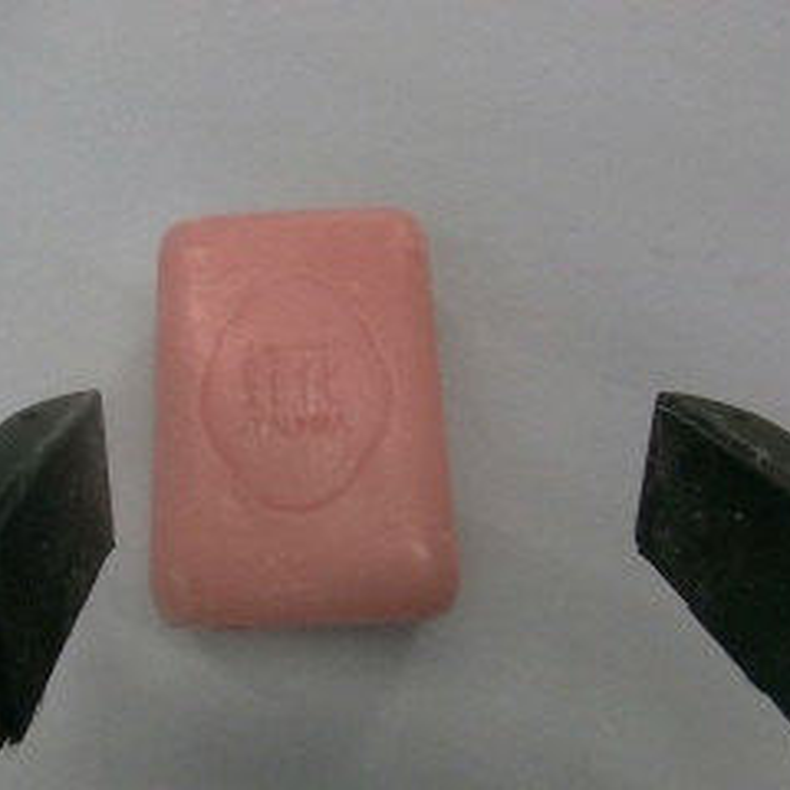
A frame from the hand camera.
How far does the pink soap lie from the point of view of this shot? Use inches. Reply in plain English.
Its depth is about 4.7 inches.
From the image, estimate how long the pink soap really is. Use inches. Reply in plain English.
Around 2.9 inches, longest side.
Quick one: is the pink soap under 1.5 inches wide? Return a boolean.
False
